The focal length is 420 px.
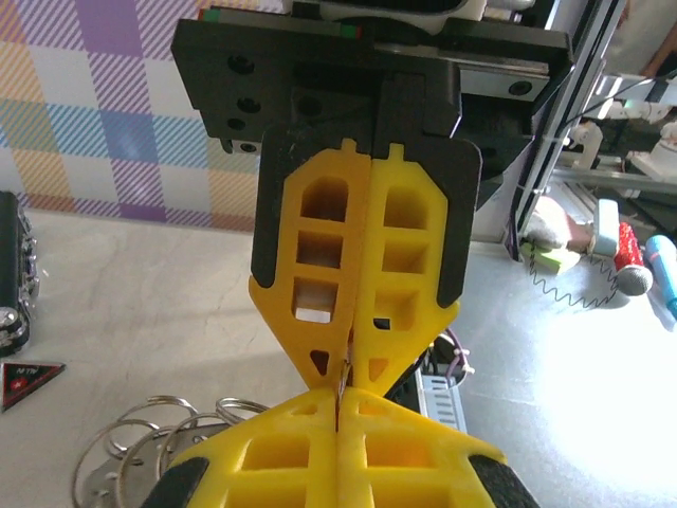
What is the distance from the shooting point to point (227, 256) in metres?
0.664

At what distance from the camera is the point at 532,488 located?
16.14 inches

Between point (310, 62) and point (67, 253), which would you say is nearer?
point (310, 62)

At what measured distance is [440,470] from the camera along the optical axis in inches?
2.39

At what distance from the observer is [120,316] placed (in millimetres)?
537

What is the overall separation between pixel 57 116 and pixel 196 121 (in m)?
0.239

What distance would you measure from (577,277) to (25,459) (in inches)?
30.76

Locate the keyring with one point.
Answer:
(159, 439)

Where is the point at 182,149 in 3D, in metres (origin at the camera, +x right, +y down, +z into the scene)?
(-0.261, -0.184, 0.721)

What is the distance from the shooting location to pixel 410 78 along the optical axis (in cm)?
9.9

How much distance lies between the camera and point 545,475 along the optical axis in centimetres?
42.1

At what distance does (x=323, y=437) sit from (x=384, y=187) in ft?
0.181

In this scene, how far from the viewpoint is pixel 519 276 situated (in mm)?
693

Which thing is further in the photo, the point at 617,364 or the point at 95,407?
the point at 617,364

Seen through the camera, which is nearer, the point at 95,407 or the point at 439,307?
the point at 439,307

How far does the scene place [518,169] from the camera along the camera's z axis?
2.300ft

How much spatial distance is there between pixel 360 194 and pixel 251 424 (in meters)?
0.054

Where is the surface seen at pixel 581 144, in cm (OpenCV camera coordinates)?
(64.3, -28.7, 106.3)
